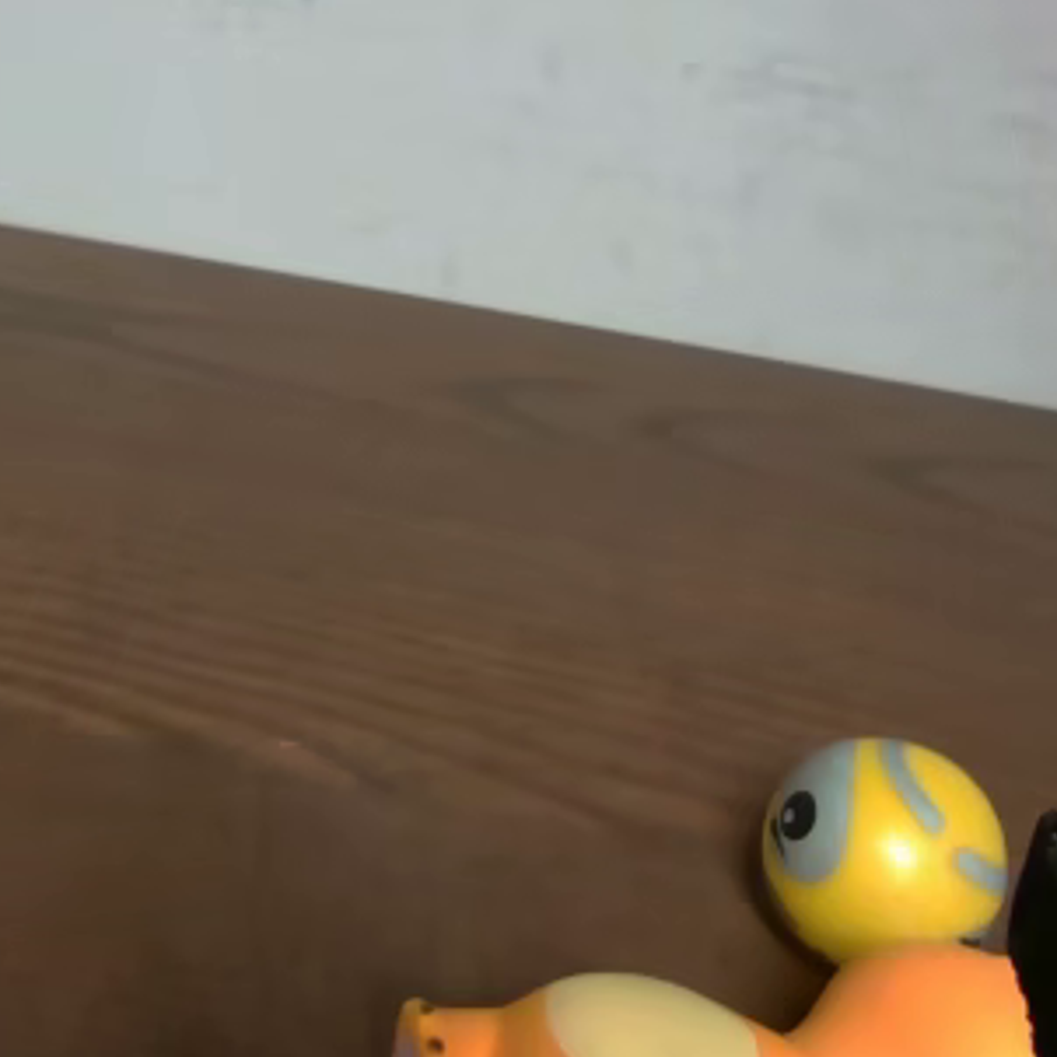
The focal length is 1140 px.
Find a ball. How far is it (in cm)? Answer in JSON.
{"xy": [880, 834], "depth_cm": 26.4}
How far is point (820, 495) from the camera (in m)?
0.497
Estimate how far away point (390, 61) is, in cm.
56.3
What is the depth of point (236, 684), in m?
0.354
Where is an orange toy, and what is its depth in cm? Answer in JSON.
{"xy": [918, 1030], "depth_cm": 21.3}
